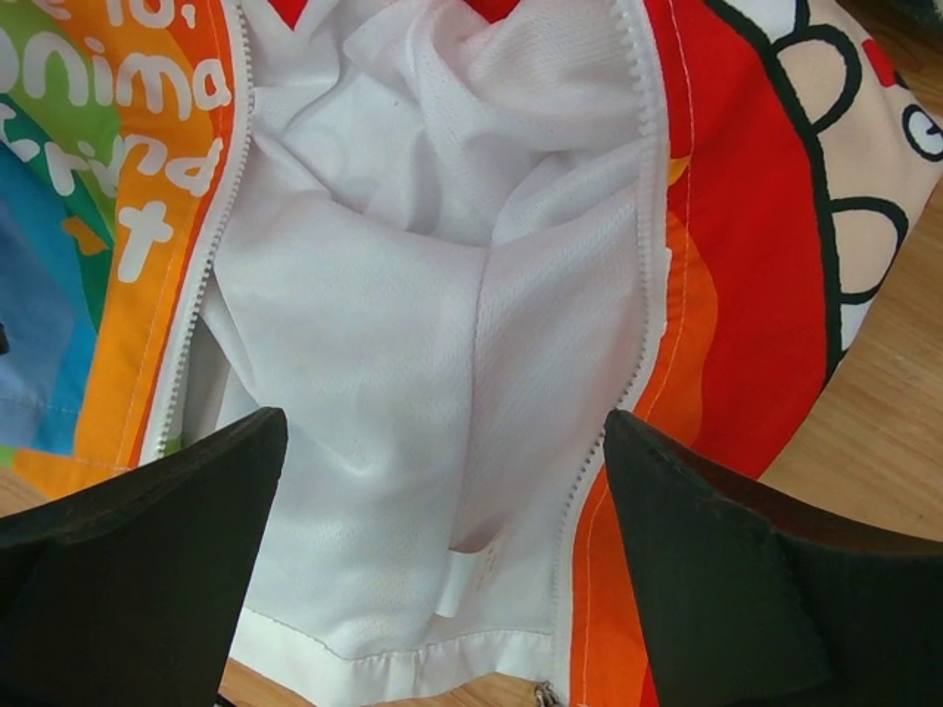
Operator: how much left or right till im lined up with the jacket located at 545,173
Measure in mm.
Robot: Right by 31 millimetres.
Operator: how much further does the gripper need to advance to be level with the jacket located at 545,173
Measure in mm.
Robot: 80 millimetres.
Operator: Does the white zipper teeth located at 243,30 lie closer than 96 millimetres to the tips of the claw? True or false?
Robot: False.
